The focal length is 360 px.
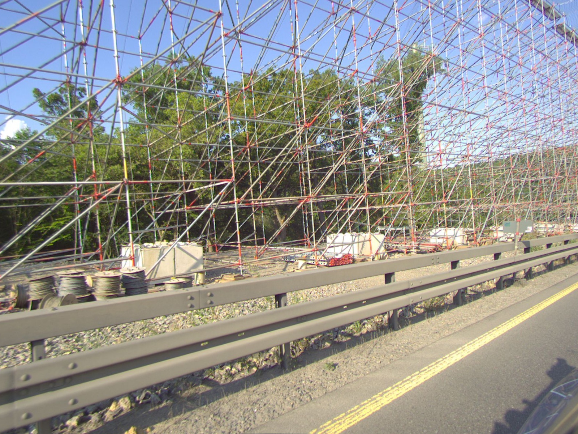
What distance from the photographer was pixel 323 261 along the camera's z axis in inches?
455

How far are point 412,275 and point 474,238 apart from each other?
37.8 feet

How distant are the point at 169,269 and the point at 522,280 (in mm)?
7834

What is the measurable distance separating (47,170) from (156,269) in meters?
22.6

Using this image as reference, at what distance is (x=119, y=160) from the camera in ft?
83.7

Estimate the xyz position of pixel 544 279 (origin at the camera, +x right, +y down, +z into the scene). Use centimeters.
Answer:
(574, 136, 833)

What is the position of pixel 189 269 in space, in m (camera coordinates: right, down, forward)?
(-2.52, 1.28, 8.99)

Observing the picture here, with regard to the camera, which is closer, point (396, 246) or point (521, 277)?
point (521, 277)

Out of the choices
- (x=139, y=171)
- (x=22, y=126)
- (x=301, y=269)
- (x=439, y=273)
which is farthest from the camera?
(x=22, y=126)

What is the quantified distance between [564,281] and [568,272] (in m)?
1.68

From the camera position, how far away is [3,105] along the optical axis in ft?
21.3

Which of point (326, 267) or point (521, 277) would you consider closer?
point (521, 277)

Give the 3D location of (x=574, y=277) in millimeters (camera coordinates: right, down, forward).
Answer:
(6466, 1331, 8433)

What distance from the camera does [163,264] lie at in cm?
854

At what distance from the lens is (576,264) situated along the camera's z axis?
35.5 feet

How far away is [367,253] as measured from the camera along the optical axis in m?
13.5

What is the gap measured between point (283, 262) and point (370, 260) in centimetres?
304

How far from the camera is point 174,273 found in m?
8.73

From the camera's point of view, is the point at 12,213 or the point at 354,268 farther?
the point at 12,213

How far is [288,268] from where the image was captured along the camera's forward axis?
428 inches

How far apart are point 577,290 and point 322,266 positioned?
571 centimetres

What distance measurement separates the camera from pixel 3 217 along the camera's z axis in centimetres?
3081

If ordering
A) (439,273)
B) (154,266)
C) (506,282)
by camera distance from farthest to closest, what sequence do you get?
(439,273), (154,266), (506,282)
